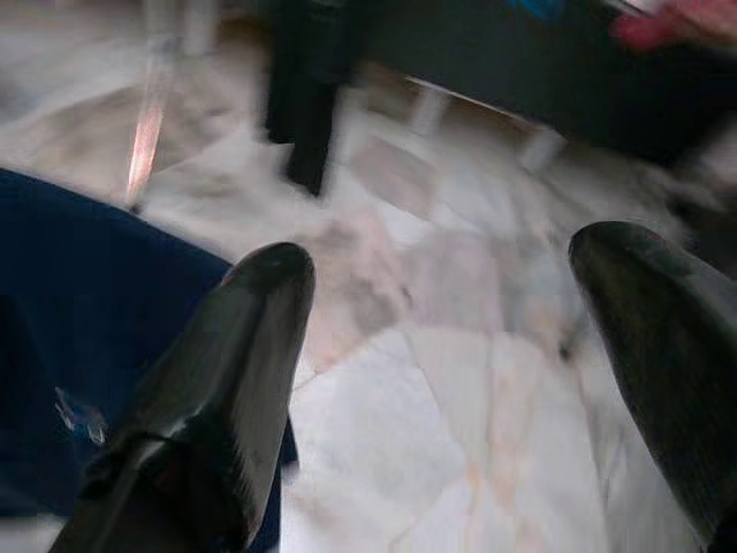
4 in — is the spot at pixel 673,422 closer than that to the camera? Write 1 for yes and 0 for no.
1
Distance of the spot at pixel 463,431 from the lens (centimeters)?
Depth: 92.3 cm.
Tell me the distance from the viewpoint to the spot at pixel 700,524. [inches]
I'd estimate 2.6 in.
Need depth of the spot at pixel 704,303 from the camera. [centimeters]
It's roughly 6.5 cm from the lens.
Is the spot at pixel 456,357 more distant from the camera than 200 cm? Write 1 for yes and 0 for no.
0
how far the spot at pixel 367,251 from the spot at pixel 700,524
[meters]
It comes to 1.058 m.
